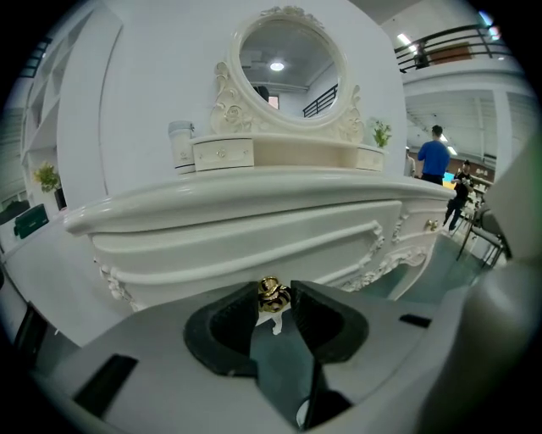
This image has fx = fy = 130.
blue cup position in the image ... not found
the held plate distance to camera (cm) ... no held plate in this image
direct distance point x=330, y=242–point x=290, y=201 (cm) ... 5.9
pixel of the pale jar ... x=179, y=143
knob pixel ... x=271, y=294
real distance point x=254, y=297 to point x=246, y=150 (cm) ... 35.3
